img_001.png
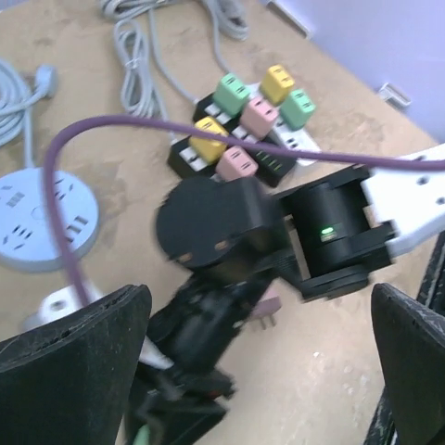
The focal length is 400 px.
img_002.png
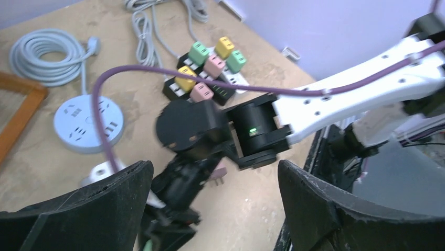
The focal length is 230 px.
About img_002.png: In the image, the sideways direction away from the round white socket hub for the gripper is right.
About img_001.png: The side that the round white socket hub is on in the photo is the left.
